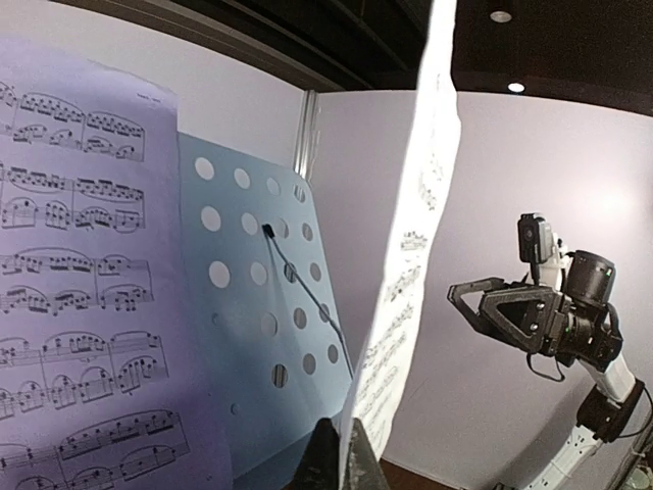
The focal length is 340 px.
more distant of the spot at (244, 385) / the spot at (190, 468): The spot at (244, 385).
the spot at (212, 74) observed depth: 668 millimetres.
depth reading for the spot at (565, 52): 2234 millimetres.
